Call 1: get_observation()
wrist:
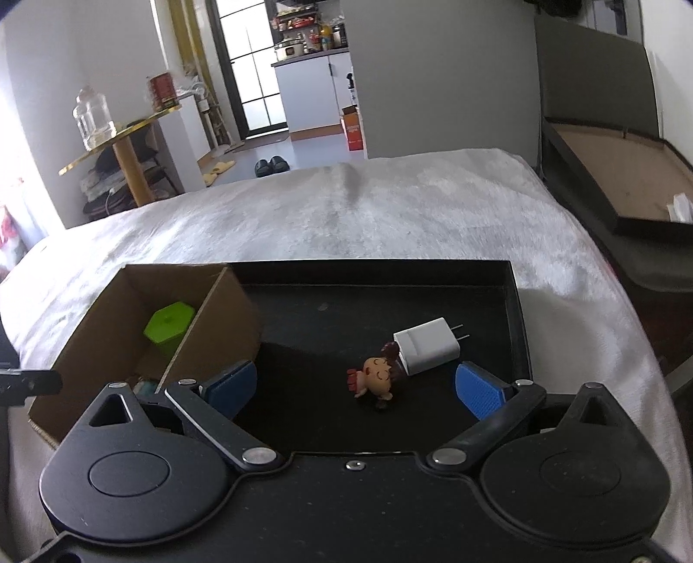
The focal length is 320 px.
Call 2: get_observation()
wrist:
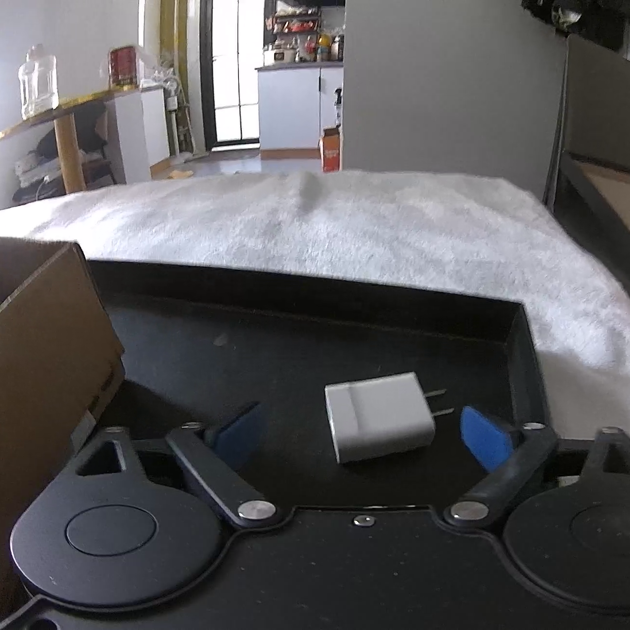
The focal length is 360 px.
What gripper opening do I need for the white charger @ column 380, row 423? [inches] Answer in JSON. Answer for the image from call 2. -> {"answer_in": 1.7}
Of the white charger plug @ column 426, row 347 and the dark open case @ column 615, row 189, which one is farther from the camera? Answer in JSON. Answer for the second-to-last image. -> {"answer": "dark open case"}
